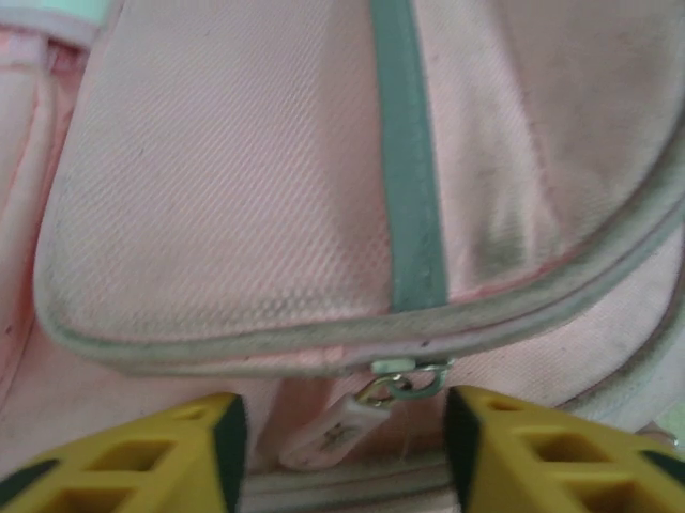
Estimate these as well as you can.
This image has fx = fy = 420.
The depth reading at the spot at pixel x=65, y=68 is 131 mm.
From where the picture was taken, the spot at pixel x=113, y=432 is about 72 mm away.
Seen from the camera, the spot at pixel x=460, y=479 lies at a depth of 83 mm.
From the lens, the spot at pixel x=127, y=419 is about 98 mm away.
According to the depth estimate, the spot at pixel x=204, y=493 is 69 mm from the camera.
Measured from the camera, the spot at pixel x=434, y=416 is 97 mm away.
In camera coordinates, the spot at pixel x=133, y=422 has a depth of 75 mm.
